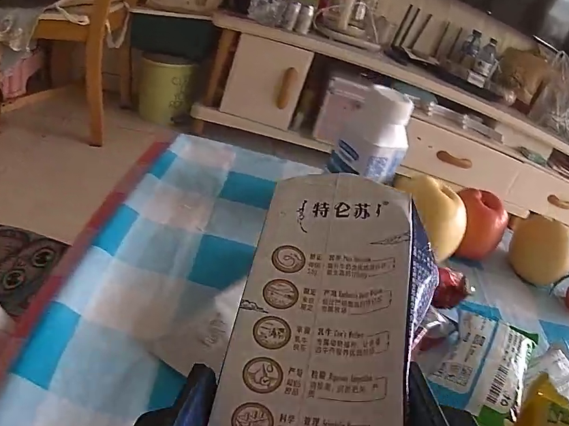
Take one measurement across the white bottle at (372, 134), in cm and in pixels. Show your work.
Real size ≈ 5.6 cm
Edges: (343, 124), (407, 146)
Size in the image = sqrt((407 - 343)^2 + (146 - 124)^2) = 68 px
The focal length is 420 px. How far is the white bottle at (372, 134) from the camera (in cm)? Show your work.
Depth = focal length * real size / size in the image = 420 * 5.6 / 68 = 34.6 cm
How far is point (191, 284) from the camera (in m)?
0.282
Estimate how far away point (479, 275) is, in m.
0.408
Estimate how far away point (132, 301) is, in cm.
25.4
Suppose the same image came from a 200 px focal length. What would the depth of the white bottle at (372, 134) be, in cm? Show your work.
Depth = focal length * real size / size in the image = 200 * 5.6 / 68 = 16.5 cm
